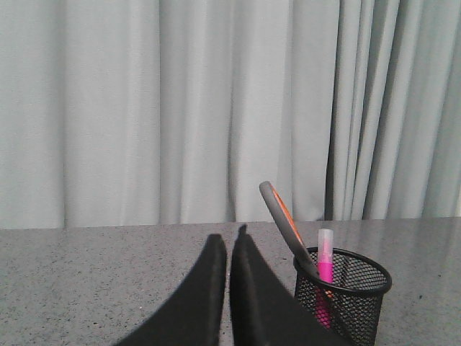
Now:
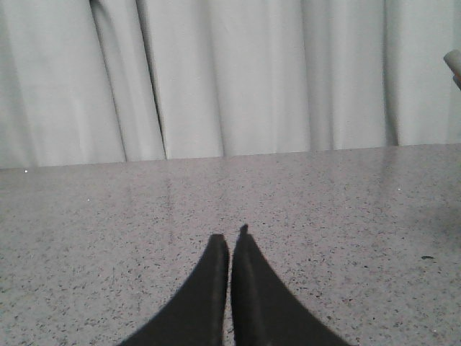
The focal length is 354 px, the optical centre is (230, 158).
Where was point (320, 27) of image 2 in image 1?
[175, 112]
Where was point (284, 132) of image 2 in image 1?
[133, 206]
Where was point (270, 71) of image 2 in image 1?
[124, 146]
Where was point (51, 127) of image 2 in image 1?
out of view
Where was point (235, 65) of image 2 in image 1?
[87, 135]
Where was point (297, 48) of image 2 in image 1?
[153, 129]
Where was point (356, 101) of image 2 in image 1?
[203, 181]
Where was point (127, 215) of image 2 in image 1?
out of view
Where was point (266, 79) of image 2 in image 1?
[120, 153]
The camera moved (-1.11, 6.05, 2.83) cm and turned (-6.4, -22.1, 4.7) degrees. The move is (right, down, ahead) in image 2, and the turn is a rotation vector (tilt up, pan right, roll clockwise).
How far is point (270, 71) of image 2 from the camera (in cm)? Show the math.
Same point in image 1: (124, 146)
Lens distortion: small
Corrected for the turn = (124, 146) rotated by (6.4, 22.1, -4.7) degrees = (261, 110)
Shift in y = 110 - 71 = 39 px
Pixels from centre = 110 - 158 = -48 px
Depth = (focal length * move down - pixels from centre * move ahead) / shift = (354 * 6.05 - (-48) * 2.83) / 39 = (2141.7 - (-135.84)) / 39 = 2277.54 / 39 = 58.4 cm
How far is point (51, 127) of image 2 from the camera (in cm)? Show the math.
Same point in image 1: out of view, so can't triangulate
Depth ≈ 62.4 cm
